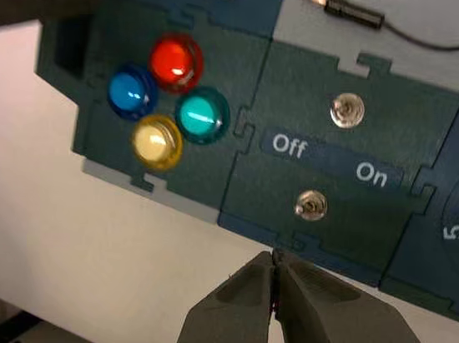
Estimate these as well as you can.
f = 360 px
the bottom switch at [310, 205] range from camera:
19.8 centimeters
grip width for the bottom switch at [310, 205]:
1.7 centimeters
